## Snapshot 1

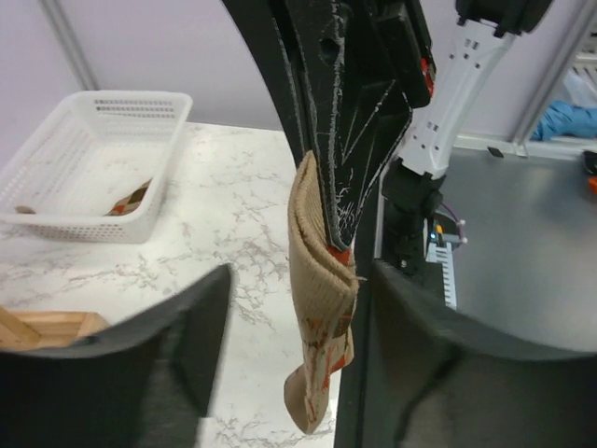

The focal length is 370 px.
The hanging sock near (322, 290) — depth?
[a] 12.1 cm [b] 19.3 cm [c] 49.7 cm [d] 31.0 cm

[a] 12.1 cm

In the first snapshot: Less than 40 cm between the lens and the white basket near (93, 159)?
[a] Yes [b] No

[b] No

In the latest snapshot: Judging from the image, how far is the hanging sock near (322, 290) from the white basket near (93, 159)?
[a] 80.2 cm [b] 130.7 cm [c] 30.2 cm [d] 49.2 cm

[a] 80.2 cm

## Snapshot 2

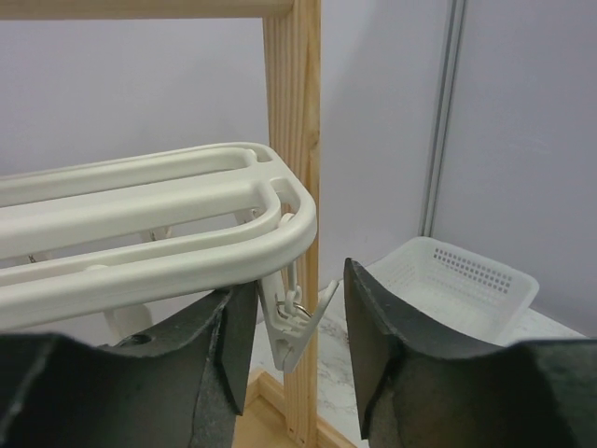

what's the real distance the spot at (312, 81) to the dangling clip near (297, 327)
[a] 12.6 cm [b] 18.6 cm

[b] 18.6 cm

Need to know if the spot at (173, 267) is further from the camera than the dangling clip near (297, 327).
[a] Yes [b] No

[b] No

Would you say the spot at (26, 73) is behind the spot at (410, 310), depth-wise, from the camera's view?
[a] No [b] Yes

[b] Yes

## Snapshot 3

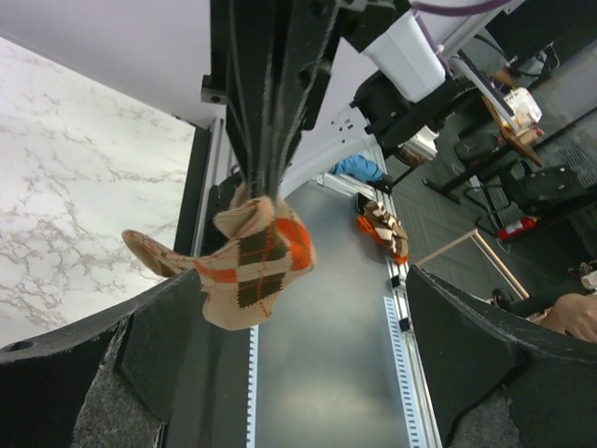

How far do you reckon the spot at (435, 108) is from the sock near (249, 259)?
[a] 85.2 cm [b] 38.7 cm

[b] 38.7 cm

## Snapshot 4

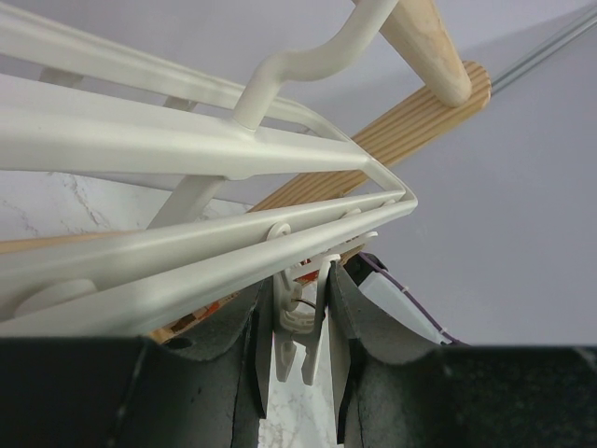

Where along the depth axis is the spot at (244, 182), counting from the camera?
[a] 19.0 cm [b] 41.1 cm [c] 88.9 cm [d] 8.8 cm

[c] 88.9 cm

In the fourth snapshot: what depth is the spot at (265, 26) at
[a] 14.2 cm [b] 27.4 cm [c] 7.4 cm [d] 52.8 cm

[d] 52.8 cm

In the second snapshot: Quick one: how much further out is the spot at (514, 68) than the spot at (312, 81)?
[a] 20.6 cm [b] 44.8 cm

[b] 44.8 cm

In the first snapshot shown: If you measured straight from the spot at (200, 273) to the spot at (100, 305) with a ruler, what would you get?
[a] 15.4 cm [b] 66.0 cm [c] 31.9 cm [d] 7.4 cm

[a] 15.4 cm

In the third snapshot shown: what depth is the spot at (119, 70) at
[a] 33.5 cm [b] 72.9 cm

[b] 72.9 cm

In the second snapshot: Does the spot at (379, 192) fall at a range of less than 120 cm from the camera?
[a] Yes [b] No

[a] Yes

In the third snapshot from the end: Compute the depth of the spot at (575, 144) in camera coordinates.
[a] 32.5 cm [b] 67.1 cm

[b] 67.1 cm

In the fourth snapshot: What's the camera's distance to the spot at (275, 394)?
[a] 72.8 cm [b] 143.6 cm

[a] 72.8 cm

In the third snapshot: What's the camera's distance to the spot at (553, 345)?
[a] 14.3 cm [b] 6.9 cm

[b] 6.9 cm

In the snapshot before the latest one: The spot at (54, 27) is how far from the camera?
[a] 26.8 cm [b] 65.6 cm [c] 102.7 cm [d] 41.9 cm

[b] 65.6 cm

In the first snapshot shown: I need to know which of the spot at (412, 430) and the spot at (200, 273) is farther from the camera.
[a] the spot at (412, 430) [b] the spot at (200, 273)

[b] the spot at (200, 273)

